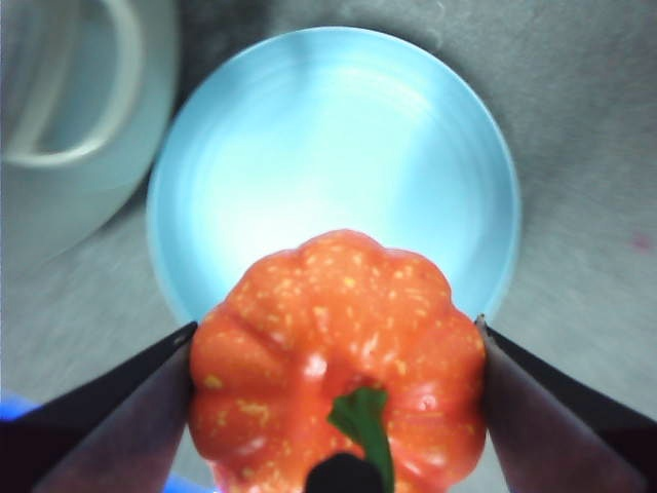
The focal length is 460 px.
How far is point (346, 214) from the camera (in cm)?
27.5
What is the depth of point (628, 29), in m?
0.250
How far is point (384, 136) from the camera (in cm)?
26.6
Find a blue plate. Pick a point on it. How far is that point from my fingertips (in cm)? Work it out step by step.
Where the fingertips would meet: pixel (336, 334), depth ≈ 13.4 cm
Blue plate: pixel (324, 128), depth ≈ 27.0 cm
Forward = object depth - fingertip depth = 27.0 - 13.4 = 13.6 cm
Right of the fingertips ≈ -0.7 cm
Down from the fingertips ≈ -9.4 cm
Distance = √(forward² + right² + down²) = √(13.6² + (-0.7)² + (-9.4)²) = 16.5 cm
